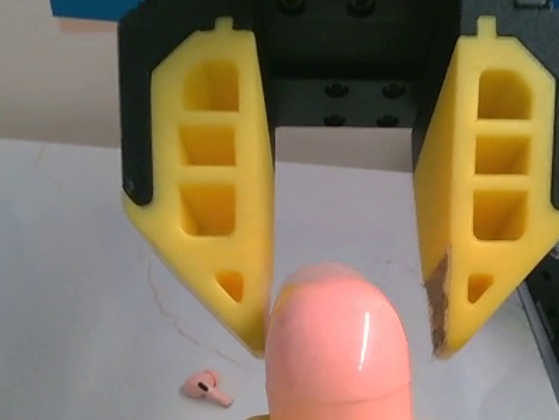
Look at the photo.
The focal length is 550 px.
Point (0,125) and point (351,180): which is further from the camera?
Point (0,125).
What is the distance between the camera and point (49,68)? Roughly is fine.
69 centimeters.
Find the depth of point (467,166). Roughly is fine.
10 centimeters.
Camera distance of point (70,179)? Roughly is fine.
61 centimeters.
Estimate the camera's range to point (14,148). Roughly is fine.
66 centimeters.
